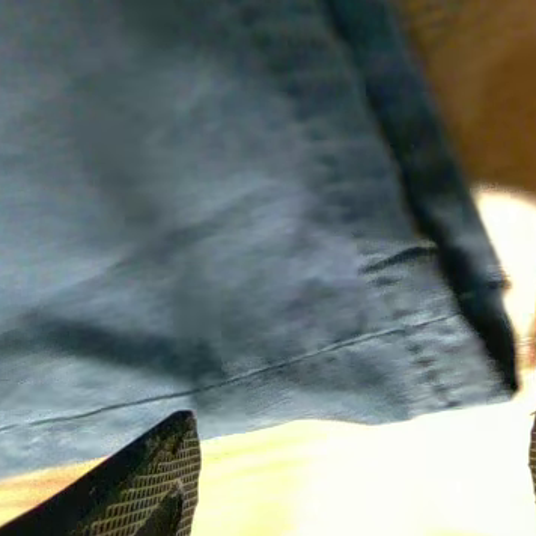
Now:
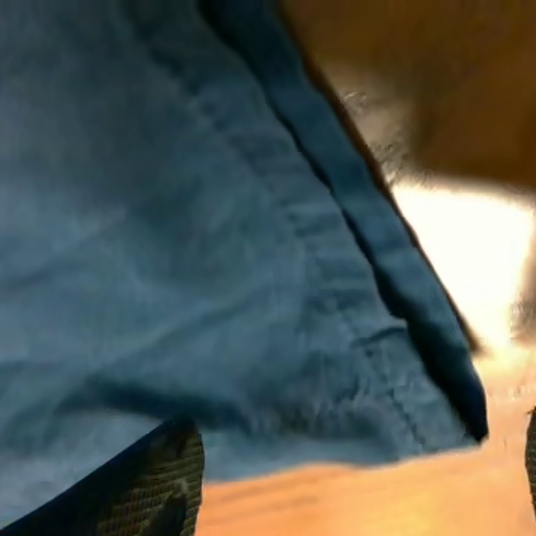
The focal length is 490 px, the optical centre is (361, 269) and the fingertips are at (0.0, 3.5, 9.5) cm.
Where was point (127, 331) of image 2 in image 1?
[74, 254]
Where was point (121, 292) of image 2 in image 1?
[63, 200]
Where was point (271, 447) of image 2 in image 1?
[251, 399]
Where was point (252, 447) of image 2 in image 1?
[226, 399]
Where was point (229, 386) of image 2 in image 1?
[201, 324]
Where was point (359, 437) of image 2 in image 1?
[361, 386]
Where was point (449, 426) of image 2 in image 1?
[479, 373]
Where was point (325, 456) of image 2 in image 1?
[318, 409]
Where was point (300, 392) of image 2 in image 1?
[290, 331]
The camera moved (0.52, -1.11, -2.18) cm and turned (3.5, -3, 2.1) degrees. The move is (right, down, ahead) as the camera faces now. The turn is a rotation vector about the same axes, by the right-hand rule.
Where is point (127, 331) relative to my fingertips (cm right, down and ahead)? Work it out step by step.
Same point in image 1: (74, 254)
Lens distortion: small
Without the rotation = (74, 254) rotated by (-3.5, 3, -2.1) degrees = (107, 294)
Disparity in y = 294 - 331 = -37 px
Pixels from centre = 294 - 269 = 25 px
Depth = (focal length * move down - pixels from centre * move ahead) / disparity = (490 * (-1.11) - 25 * (-2.18)) / (-37) = (-543.9 - (-54.5)) / (-37) = -489.4 / (-37) = 13.2 cm
Right of the camera = (x - centre x) * depth / focal length = (127 - 361) * 13.2 / 490 = -6.3 cm
Down from the camera = (y - centre y) * depth / focal length = (331 - 269) * 13.2 / 490 = 1.7 cm
Offset = (right, down, depth) - fingertips = (-6.3, 1.7, 13.2) - (0.0, 3.5, 9.5) = (-6.3, -1.8, 3.7) cm
Between the fingers? no
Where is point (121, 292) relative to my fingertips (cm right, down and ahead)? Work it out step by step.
Same point in image 1: (63, 200)
Lens distortion: small
Without the rotation = (63, 200) rotated by (-3.5, 3, -2.1) degrees = (97, 242)
Disparity in y = 242 - 292 = -50 px
Pixels from centre = 242 - 269 = -27 px
Depth = (focal length * move down - pixels from centre * move ahead) / disparity = (490 * (-1.11) - (-27) * (-2.18)) / (-50) = (-543.9 - 58.86) / (-50) = -602.76 / (-50) = 12.1 cm
Right of the camera = (x - centre x) * depth / focal length = (121 - 361) * 12.1 / 490 = -5.9 cm
Down from the camera = (y - centre y) * depth / focal length = (292 - 269) * 12.1 / 490 = 0.6 cm
Offset = (right, down, depth) - fingertips = (-5.9, 0.6, 12.1) - (0.0, 3.5, 9.5) = (-5.9, -2.9, 2.6) cm
Between the fingers? no
